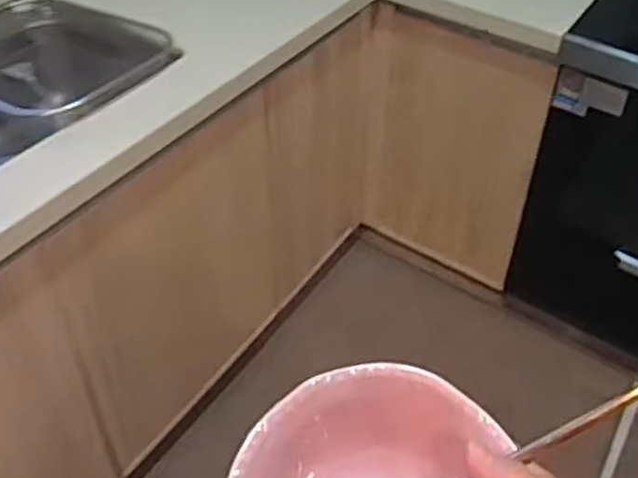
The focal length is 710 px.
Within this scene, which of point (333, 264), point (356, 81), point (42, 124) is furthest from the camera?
point (333, 264)

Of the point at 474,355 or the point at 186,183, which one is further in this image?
the point at 474,355

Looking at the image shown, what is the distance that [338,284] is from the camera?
1.707 m

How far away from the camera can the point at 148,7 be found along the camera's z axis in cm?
157.1

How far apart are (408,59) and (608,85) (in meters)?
0.422

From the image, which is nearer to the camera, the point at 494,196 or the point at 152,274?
the point at 152,274

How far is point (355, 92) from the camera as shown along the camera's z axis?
59.92 inches

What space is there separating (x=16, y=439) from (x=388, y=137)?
2.998 ft

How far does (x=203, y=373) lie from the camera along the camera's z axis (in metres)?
1.436

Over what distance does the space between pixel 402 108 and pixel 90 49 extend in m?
0.648

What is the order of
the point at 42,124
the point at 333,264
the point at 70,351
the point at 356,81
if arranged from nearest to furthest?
1. the point at 70,351
2. the point at 42,124
3. the point at 356,81
4. the point at 333,264

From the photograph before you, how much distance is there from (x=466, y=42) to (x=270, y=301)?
685mm

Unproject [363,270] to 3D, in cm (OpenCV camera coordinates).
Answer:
(11.1, 6.7, 170.7)

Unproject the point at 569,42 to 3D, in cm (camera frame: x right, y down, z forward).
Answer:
(43.7, -34.3, 117.0)

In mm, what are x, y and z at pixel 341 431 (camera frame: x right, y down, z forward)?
(13, 100, 398)

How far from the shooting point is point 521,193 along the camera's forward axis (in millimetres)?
1513

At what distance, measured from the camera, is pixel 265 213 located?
1.389 m

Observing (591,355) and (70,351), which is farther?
(591,355)

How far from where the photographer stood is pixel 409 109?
4.986ft

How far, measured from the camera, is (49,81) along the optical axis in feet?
4.195

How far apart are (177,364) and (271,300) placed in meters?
0.278

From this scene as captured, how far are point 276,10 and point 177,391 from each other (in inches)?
35.60

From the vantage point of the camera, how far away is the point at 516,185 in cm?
150.9
